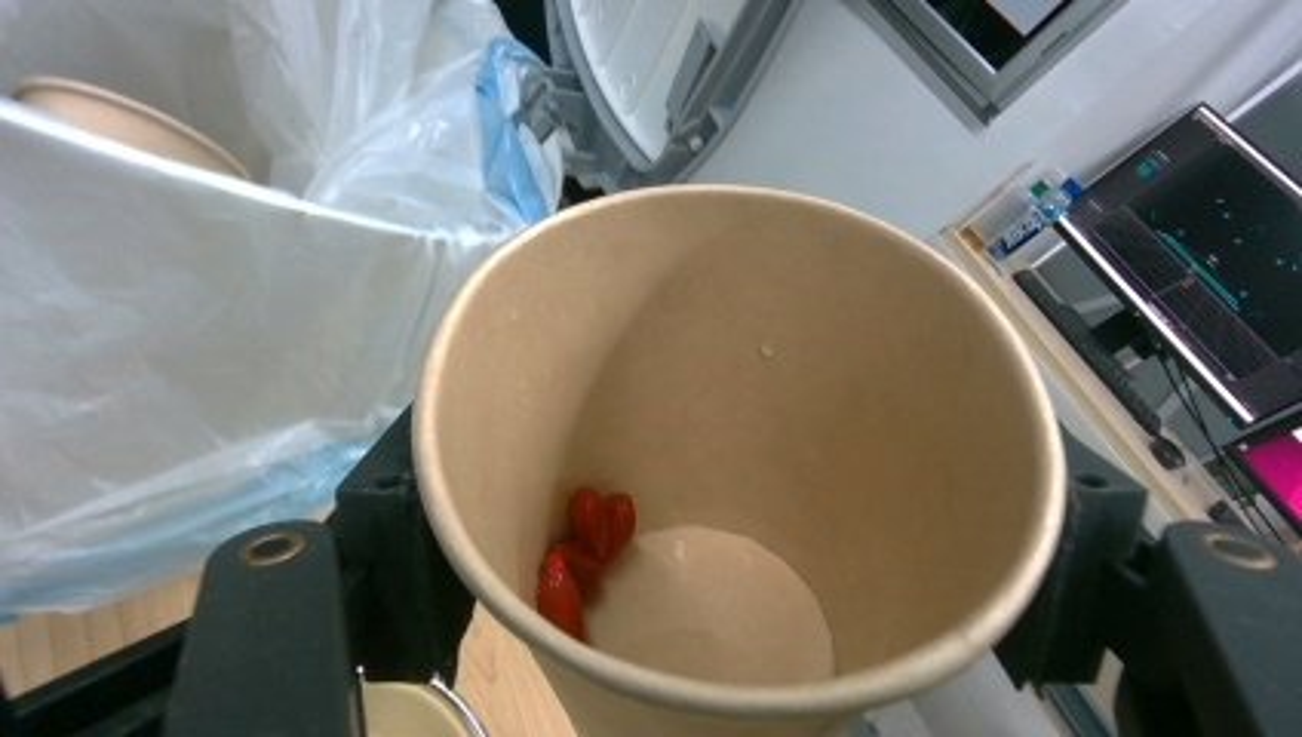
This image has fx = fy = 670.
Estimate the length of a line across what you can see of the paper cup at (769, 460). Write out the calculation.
Actual size ≈ 6.7 cm
Endpoints: (416, 460), (1064, 460)
Size in the image = 1064 - 416 = 648 px
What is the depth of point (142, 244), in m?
0.139
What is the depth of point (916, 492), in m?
0.094
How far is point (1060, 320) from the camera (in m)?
1.489
